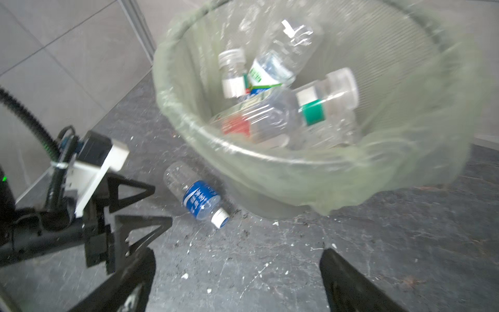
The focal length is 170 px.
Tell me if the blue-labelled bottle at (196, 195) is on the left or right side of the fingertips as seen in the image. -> left
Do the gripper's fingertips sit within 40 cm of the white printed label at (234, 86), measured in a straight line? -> yes
